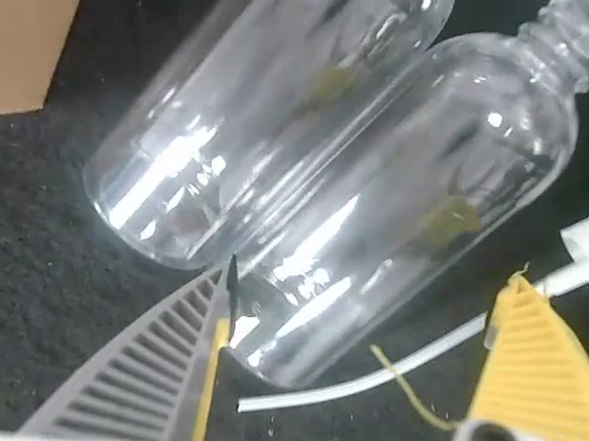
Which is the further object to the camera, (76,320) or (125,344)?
(76,320)

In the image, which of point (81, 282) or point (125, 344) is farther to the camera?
point (81, 282)

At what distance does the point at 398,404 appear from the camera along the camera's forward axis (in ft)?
0.56

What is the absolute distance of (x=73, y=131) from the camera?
6.64 inches

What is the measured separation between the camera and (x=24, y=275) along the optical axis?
0.613 ft

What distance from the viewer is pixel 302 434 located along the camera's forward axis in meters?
0.18

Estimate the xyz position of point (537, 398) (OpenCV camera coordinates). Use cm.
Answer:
(4.2, 3.1, 9.1)

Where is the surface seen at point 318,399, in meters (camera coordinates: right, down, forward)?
(0.008, 0.061, 0.176)

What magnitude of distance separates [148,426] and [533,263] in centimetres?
11.7

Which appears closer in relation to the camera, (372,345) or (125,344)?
(125,344)

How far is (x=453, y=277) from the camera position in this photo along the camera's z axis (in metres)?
0.16

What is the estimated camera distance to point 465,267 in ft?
0.51

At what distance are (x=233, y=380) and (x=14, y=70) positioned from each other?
0.397ft

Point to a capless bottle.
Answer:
(417, 192)

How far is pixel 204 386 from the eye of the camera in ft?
0.34

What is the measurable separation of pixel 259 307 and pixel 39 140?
95 millimetres

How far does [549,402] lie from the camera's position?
0.292 ft
